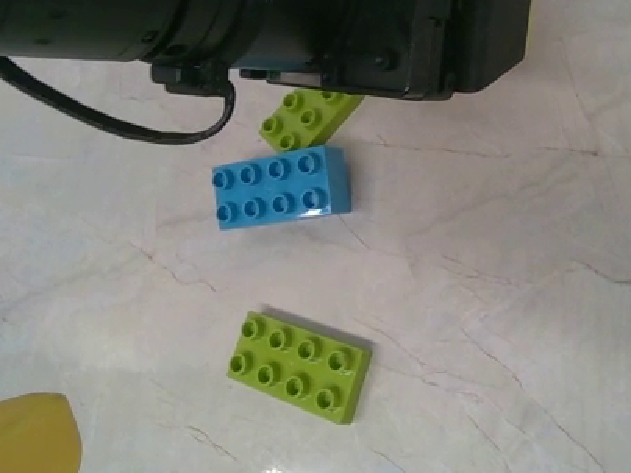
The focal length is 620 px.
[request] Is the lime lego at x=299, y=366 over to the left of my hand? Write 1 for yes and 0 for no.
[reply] 1
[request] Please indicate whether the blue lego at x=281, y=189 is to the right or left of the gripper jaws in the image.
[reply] left
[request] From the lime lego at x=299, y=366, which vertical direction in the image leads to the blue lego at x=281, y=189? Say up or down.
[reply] up
